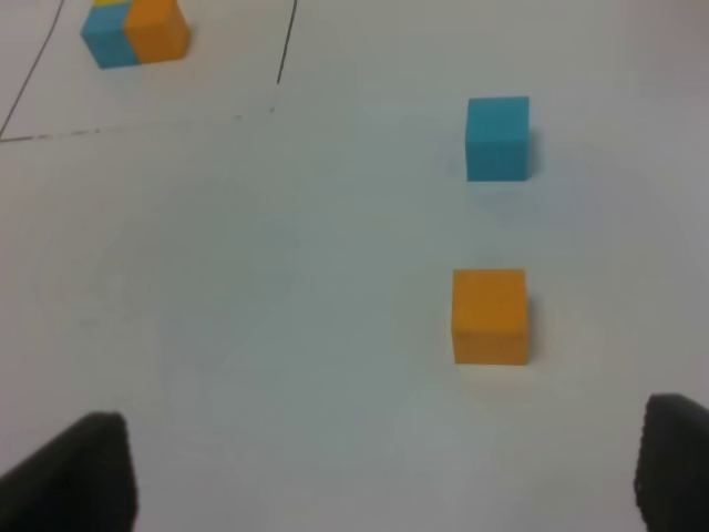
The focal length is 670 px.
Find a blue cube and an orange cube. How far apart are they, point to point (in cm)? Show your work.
Blue cube: at (497, 135), depth ≈ 43.5 cm
Orange cube: at (487, 316), depth ≈ 36.0 cm
Gap in the image plane ≈ 11.4 cm
Depth gap = 43.5 - 36.0 = 7.5 cm
Straight-line distance = √(gap in the image plane² + depth gap²) = √(11.4² + 7.5²) = 13.6 cm
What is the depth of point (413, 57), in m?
0.564
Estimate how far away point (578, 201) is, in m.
0.444
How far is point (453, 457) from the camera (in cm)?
35.4
